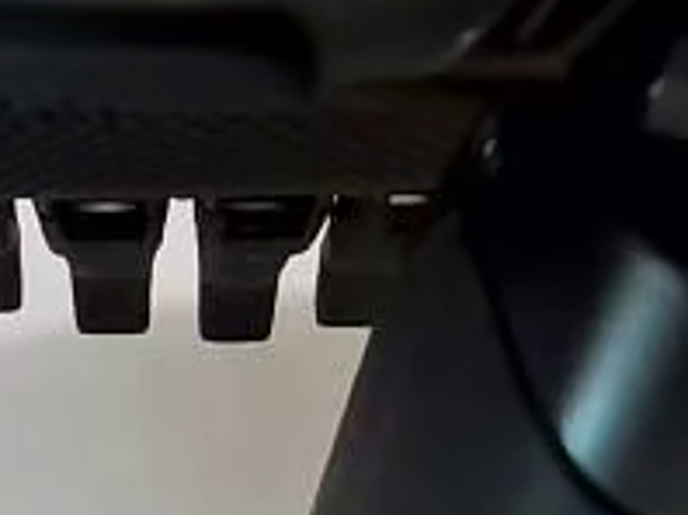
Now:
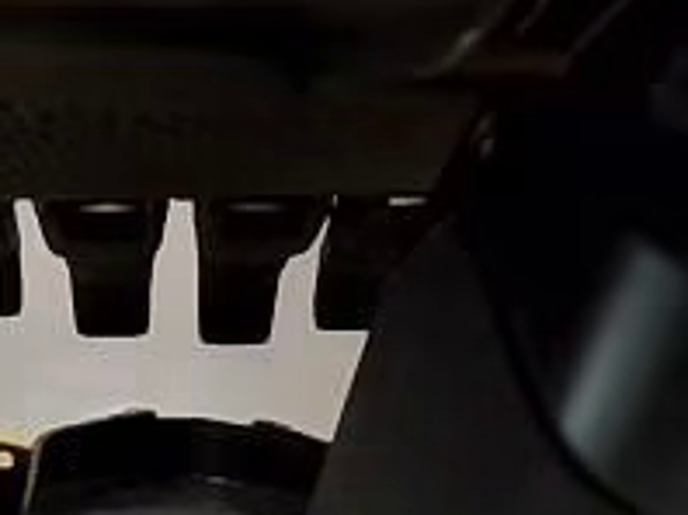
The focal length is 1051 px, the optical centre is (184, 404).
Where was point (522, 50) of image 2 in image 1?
on the gripper
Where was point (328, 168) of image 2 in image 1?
on the gripper
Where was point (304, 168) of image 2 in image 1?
on the gripper
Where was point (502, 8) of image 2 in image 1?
on the gripper
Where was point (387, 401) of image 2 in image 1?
on the gripper
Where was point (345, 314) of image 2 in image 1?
on the gripper
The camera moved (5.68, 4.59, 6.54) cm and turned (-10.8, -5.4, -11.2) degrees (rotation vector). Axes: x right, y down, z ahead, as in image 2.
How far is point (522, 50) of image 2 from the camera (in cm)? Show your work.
In image 1: it moves with the camera, so can't triangulate
Depth by eye: about 6.1 cm
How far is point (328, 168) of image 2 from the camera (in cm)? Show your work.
In image 1: it moves with the camera, so can't triangulate
Depth by eye: about 8.2 cm
